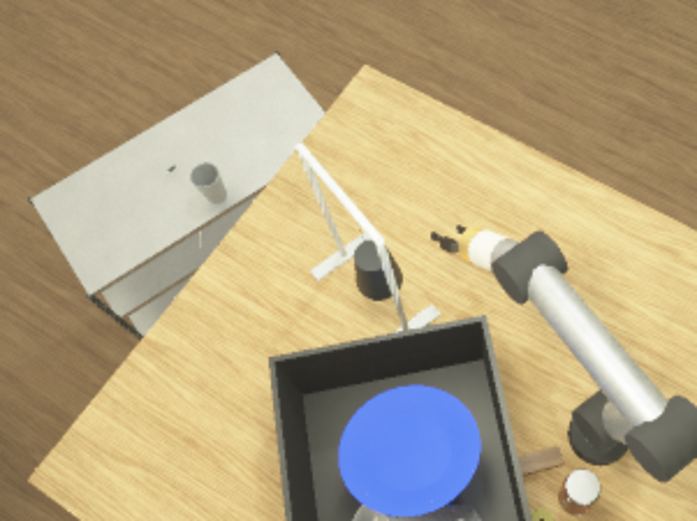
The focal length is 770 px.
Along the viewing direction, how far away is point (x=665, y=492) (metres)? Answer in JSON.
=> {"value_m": 1.37}
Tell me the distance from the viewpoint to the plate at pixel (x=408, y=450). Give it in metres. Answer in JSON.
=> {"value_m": 1.34}
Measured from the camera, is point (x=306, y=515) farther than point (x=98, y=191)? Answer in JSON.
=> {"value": false}
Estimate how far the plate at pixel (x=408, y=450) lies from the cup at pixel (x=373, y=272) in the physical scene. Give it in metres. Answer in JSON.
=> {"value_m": 0.32}
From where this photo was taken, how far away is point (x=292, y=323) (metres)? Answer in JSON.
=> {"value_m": 1.67}
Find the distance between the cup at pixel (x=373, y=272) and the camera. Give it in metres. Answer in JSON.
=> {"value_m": 1.35}
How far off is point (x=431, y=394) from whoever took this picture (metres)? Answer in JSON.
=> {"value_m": 1.38}
